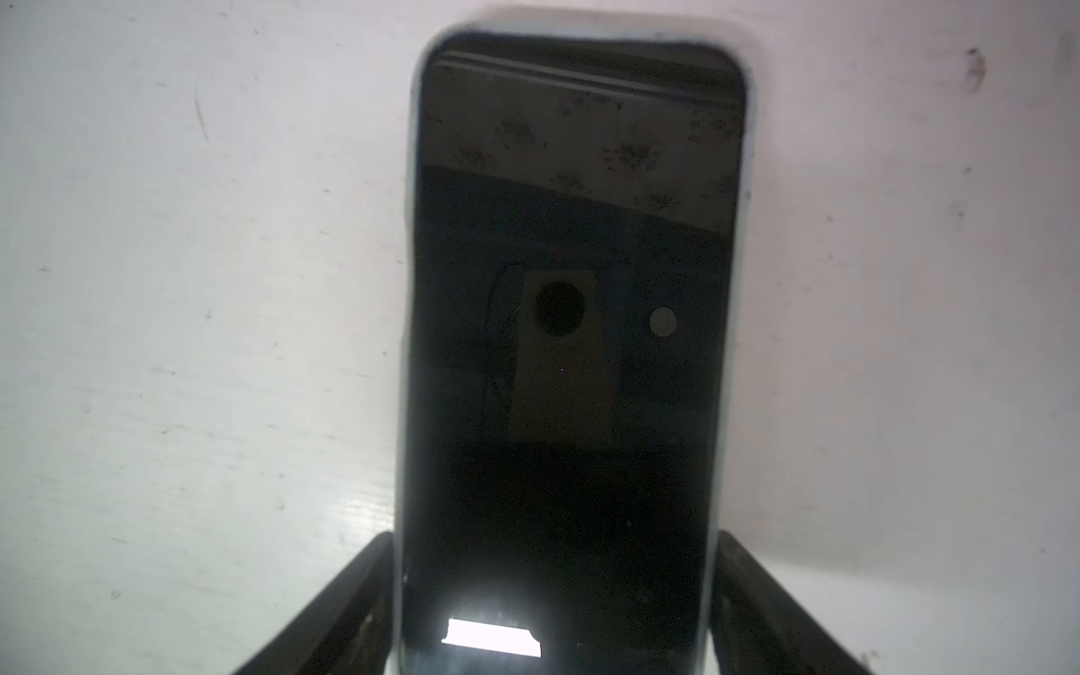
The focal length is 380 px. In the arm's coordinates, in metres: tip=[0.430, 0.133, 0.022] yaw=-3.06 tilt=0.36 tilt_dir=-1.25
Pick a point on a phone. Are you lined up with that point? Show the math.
Phone: at (579, 148)
Where the gripper would land: (543, 550)
Error right in the image ≈ 0.008 m
Error up in the image ≈ 0.090 m
Image right, in the arm's axes = (cos(yaw), sin(yaw)) = (cos(-3.06), sin(-3.06)) = (-0.997, -0.082)
Image up, in the arm's axes = (-sin(yaw), cos(yaw)) = (0.082, -0.997)
Move = error right × image right + error up × image up = 0.008 × (-0.997, -0.082) + 0.090 × (0.082, -0.997) = (-0.001, -0.090) m
Goal = tip + move = (0.430, 0.133) + (-0.001, -0.090) = (0.429, 0.043) m
Length of the move = √((-0.001)² + (-0.090)²) = 0.090 m
Lined up (within 0.02 m)? 0.090 ≥ 0.02, so no
